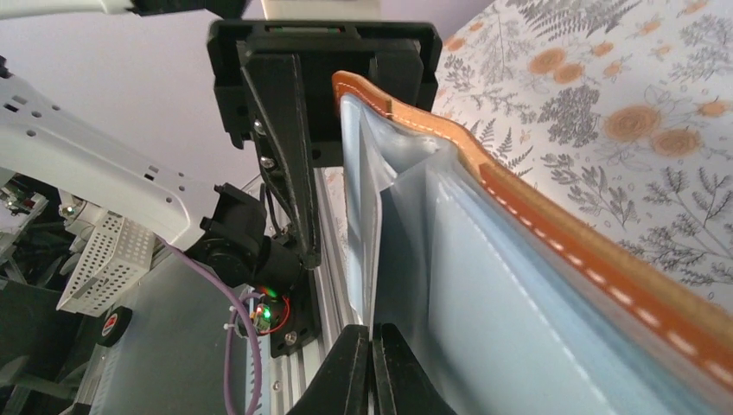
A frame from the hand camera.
Compute the depth of the surface at (690,111) in camera coordinates.
=> Roughly 30.1 centimeters.
Distance of the surface at (232,284) relative to the surface at (497,67)?
=> Roughly 42.4 centimeters.
Now find how far the surface at (79,110) is from the surface at (65,238).
=> Roughly 329.3 centimeters.
Need the farther of the surface at (65,238) and the surface at (497,67) from the camera.
=> The surface at (65,238).
Depth estimate for the surface at (305,177), please.
=> Roughly 12.8 centimeters.
Can you see whether the surface at (52,142) or the surface at (232,284) is farther from the camera?
=> The surface at (232,284).
Let me know the depth of the surface at (79,110).
=> Roughly 58.9 centimeters.
